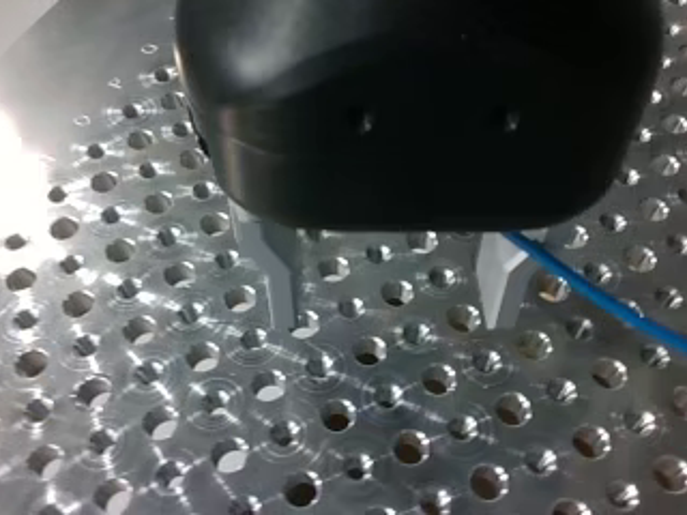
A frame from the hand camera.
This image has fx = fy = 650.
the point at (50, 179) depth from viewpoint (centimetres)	21.1
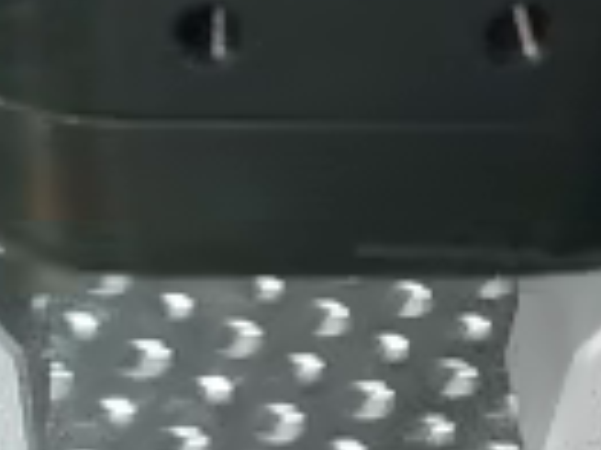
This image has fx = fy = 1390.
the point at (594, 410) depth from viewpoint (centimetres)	15.9
